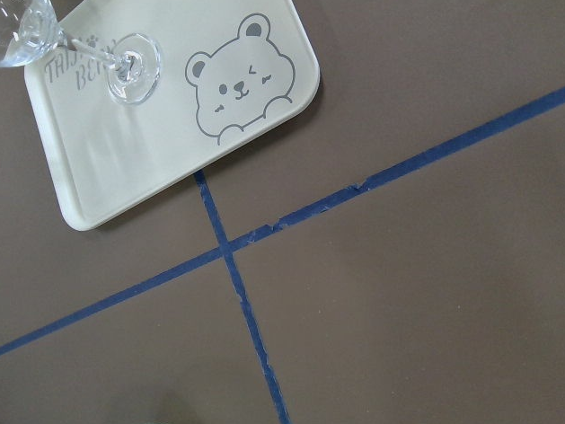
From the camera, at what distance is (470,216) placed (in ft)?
0.945

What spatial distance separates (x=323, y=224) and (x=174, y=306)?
168 millimetres

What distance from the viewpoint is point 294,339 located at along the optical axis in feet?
1.124

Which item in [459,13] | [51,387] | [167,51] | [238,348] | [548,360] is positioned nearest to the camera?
[548,360]

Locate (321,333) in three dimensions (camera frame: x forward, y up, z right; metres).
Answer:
(0.333, -0.098, 0.031)

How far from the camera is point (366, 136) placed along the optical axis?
318mm

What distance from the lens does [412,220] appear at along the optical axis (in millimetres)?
304

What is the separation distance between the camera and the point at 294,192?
0.343 m

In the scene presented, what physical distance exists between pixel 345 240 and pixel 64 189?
12.18 inches

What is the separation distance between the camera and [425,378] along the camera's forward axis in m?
0.300

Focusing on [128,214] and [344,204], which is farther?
[128,214]

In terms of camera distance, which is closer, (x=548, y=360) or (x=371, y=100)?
(x=548, y=360)

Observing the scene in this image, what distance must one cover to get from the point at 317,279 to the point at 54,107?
0.354 m

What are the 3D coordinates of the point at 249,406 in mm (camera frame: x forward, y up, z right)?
(359, -168, -29)

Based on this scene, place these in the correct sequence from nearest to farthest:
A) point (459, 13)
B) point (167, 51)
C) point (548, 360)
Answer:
point (548, 360) → point (459, 13) → point (167, 51)

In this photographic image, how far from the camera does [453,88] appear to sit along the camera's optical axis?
293 mm

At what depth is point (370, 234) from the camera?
317 millimetres

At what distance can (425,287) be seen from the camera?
300 millimetres

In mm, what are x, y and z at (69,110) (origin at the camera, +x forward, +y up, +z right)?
(452, 110, -232)

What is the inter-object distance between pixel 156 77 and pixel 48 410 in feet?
1.267

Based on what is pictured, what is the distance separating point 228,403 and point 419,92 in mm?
304

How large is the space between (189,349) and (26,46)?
28.1cm

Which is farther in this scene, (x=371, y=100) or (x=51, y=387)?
(x=51, y=387)
